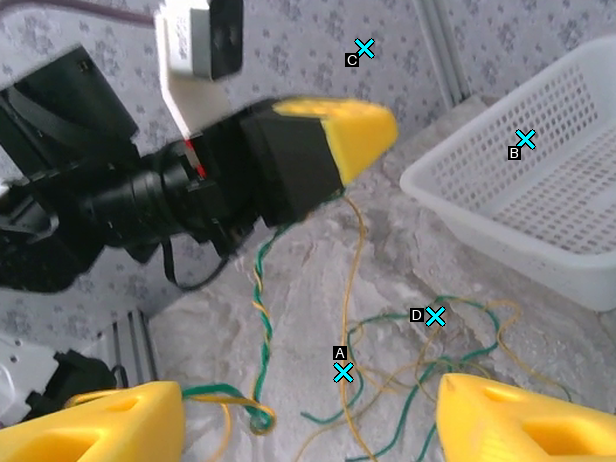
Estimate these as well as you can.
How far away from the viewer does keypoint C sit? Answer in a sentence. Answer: That's 0.80 m.
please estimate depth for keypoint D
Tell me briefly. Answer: Roughly 0.49 m.
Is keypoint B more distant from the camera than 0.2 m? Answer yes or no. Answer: yes
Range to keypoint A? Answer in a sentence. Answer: I'd estimate 0.48 m.
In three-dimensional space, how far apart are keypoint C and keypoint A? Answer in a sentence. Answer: The distance is about 0.57 m.
